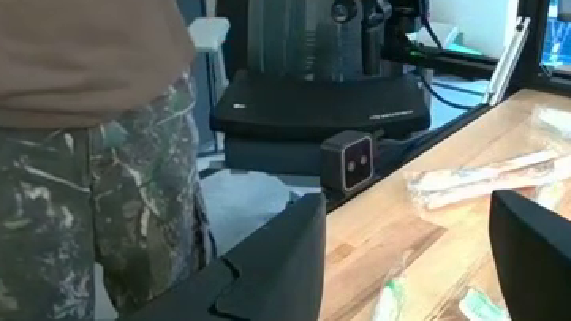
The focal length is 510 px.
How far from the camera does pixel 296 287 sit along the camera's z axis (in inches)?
3.13

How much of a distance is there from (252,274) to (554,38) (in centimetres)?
80.4

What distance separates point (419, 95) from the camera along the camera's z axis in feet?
4.692

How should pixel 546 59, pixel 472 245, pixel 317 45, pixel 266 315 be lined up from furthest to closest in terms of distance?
pixel 317 45, pixel 546 59, pixel 472 245, pixel 266 315

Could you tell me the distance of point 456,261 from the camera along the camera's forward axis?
0.376 m

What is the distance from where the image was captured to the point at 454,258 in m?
0.380

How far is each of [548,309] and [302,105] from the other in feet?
4.454

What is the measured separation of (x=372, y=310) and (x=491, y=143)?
309 mm

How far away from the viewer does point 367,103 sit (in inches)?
55.65

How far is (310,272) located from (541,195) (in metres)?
0.426

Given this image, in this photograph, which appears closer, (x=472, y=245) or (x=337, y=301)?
(x=337, y=301)

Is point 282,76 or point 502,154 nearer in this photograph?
point 502,154

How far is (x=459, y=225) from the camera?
41.8cm

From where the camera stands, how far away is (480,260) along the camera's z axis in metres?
0.376

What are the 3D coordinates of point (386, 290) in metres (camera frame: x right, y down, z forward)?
(0.069, 0.087, 0.345)

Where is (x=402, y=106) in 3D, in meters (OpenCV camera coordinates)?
(0.322, -0.147, 1.370)

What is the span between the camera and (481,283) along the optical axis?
0.354m
